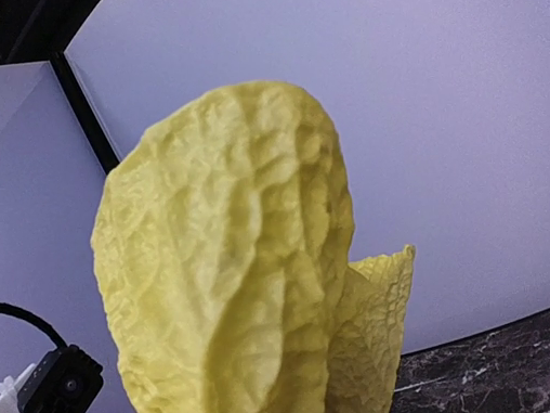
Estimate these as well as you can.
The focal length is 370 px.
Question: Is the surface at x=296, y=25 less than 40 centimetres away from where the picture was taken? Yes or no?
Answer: No

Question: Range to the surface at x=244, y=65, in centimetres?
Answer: 61

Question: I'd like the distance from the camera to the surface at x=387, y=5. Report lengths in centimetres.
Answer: 49

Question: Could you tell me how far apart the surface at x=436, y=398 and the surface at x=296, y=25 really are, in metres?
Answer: 0.62

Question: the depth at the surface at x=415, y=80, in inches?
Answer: 20

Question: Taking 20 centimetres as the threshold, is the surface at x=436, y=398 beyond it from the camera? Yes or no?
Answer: Yes

